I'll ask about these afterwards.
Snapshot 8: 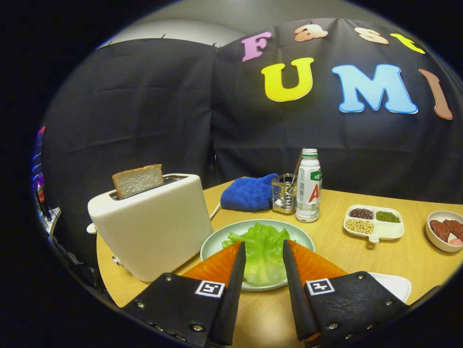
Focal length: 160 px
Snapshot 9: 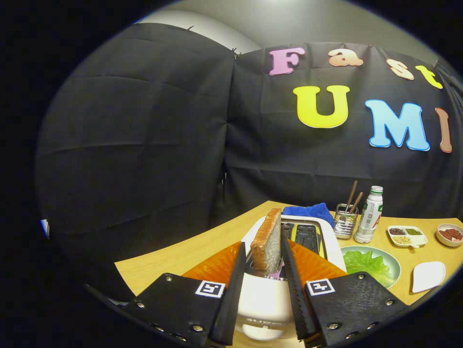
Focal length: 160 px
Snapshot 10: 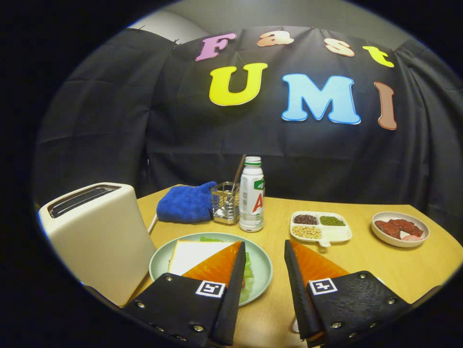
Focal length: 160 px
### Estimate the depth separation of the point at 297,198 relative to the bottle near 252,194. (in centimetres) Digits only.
28.7

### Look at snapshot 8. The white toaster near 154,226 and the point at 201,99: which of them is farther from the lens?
point at 201,99

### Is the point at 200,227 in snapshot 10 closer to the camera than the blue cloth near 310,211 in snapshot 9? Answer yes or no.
yes

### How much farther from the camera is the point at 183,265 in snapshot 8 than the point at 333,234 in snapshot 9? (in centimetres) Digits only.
7.9

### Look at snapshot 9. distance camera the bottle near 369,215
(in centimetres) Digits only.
29.8

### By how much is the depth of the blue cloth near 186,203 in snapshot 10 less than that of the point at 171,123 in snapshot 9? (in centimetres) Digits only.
30.5

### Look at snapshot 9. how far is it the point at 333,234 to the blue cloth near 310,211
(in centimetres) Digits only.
33.7

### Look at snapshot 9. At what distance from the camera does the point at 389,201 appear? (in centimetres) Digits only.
44.9

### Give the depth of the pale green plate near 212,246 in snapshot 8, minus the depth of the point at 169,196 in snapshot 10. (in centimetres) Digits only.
-19.2

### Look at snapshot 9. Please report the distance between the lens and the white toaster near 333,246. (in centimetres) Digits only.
13.9

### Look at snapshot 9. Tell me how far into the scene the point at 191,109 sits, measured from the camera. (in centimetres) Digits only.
81.0

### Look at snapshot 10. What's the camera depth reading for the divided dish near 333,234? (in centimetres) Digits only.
29.1

